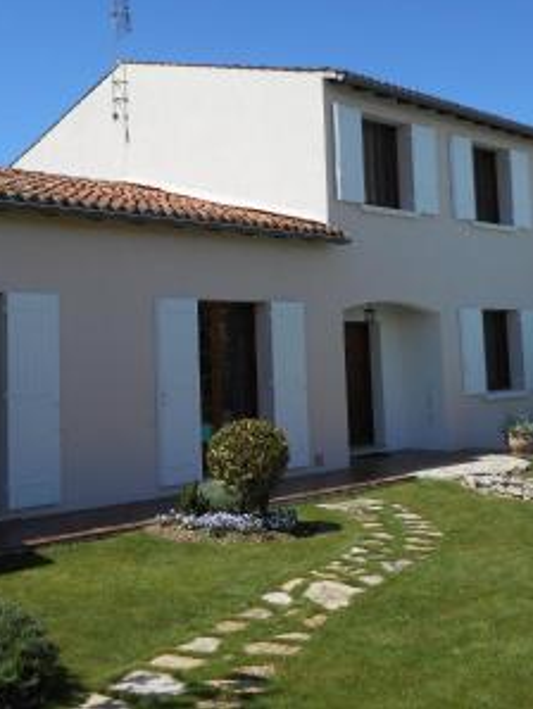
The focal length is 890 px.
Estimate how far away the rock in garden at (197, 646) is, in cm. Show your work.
Endpoints: (177, 646), (218, 649)
Actual span ≈ 25.3 cm
Apparent span = √((218 − 177)² + (649 − 646)²) = 41 px
Distance from the camera = focal length × actual span ÷ apparent span = 890 × 25.3 ÷ 41 = 549.2 cm
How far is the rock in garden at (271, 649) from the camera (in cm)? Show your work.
Endpoints: (243, 647), (300, 649)
Actual span ≈ 35.1 cm
Apparent span = √((300 − 243)² + (649 − 647)²) = 57 px
Distance from the camera = focal length × actual span ÷ apparent span = 890 × 35.1 ÷ 57 = 548.1 cm
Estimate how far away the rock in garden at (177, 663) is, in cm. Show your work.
Endpoints: (150, 660), (204, 663)
Actual span ≈ 32.0 cm
Apparent span = √((204 − 150)² + (663 − 660)²) = 54 px
Distance from the camera = focal length × actual span ÷ apparent span = 890 × 32.0 ÷ 54 = 527.4 cm
